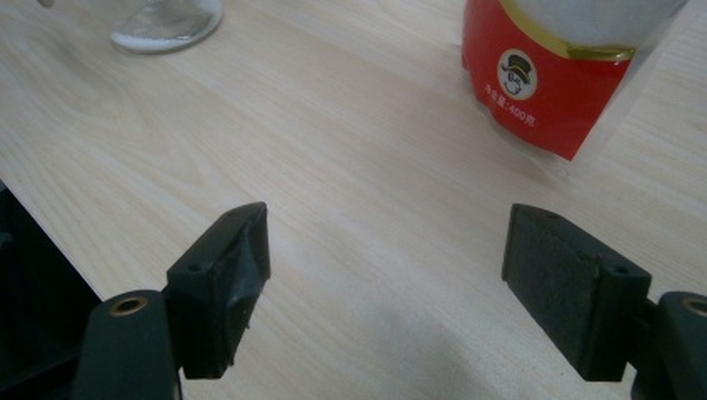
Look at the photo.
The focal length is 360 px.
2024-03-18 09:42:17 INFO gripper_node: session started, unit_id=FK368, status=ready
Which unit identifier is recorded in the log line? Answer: The unit identifier recorded in the log line is FK368.
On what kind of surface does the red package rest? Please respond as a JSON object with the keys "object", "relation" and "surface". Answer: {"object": "red package", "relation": "on", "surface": "light wood-grain tabletop"}
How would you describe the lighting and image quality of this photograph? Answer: The scene is lit evenly enough to be seen clearly, although the image is somewhat soft and muted in colour.
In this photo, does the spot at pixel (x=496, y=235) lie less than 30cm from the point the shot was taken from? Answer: Yes
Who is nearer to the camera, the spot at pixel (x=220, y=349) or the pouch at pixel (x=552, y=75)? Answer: The spot at pixel (x=220, y=349)
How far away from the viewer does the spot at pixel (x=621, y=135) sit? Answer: 18.6cm
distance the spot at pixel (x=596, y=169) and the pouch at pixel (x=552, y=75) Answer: 5.9cm
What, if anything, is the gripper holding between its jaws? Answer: The gripper is not holding anything between its jaws.
